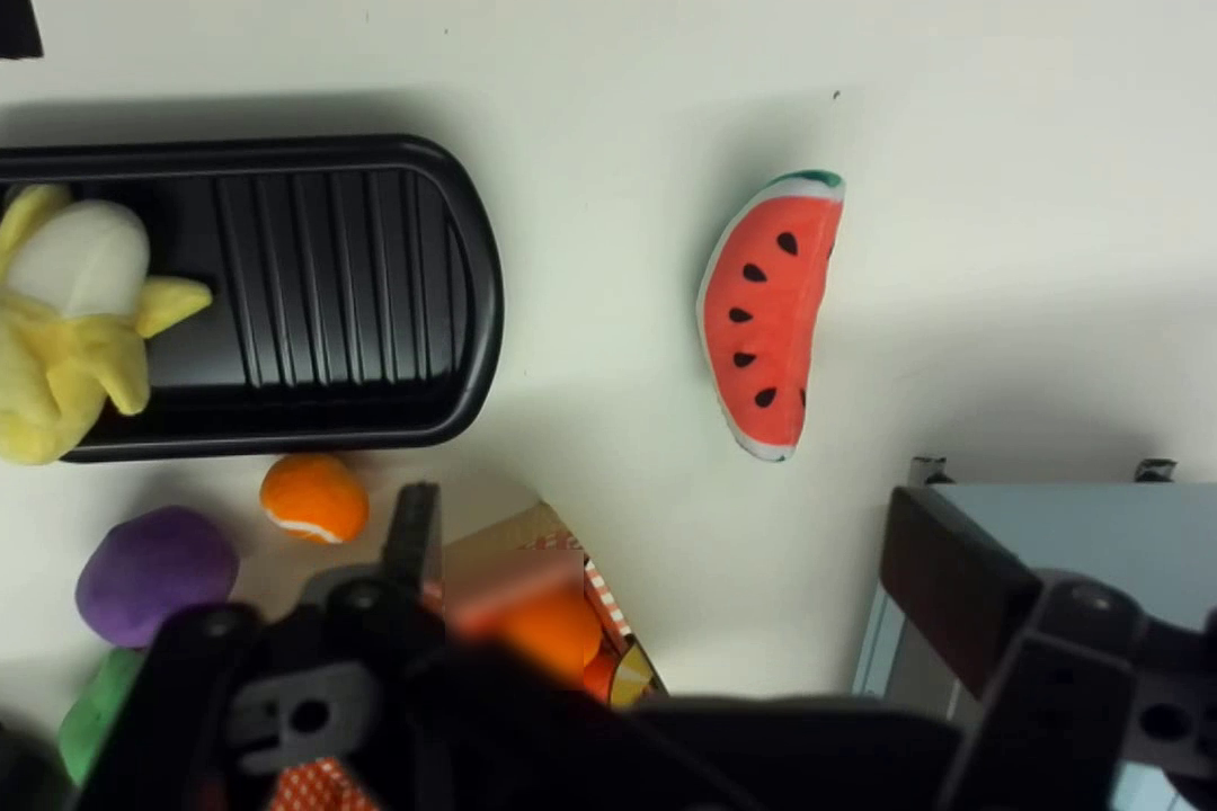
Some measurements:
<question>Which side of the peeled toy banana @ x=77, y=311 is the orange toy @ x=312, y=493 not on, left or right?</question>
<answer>left</answer>
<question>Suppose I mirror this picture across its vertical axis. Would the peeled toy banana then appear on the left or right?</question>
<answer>right</answer>
